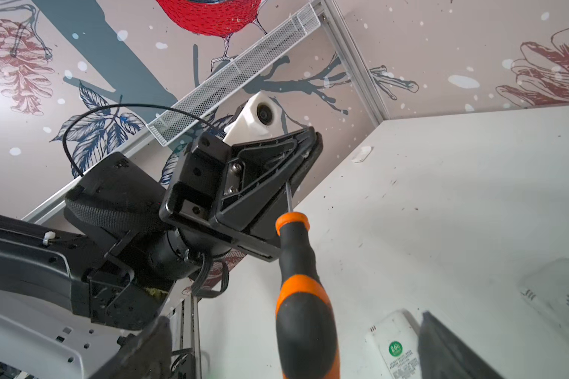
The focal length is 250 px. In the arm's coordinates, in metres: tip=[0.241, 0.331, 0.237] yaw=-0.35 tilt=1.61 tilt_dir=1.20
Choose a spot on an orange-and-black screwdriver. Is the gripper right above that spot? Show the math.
Orange-and-black screwdriver: at (308, 347)
Spot straight below the gripper: (295, 330)
Error right in the picture ≈ 0.001 m
Error up in the picture ≈ -0.004 m
Picture right, in the arm's axes = (cos(yaw), sin(yaw)) = (cos(-0.35), sin(-0.35)) = (0.939, -0.343)
Picture up, in the arm's axes = (-sin(yaw), cos(yaw)) = (0.343, 0.939)
Move = error right * picture right + error up * picture up = 0.001 * (0.939, -0.343) + (-0.004) * (0.343, 0.939) = (0.000, -0.004) m
New position = tip + move = (0.241, 0.331) + (0.000, -0.004) = (0.241, 0.327) m
Distance to move = sqrt(0.000^2 + (-0.004)^2) = 0.004 m
Lined up (within 0.02 m)? 0.004 < 0.02, so yes
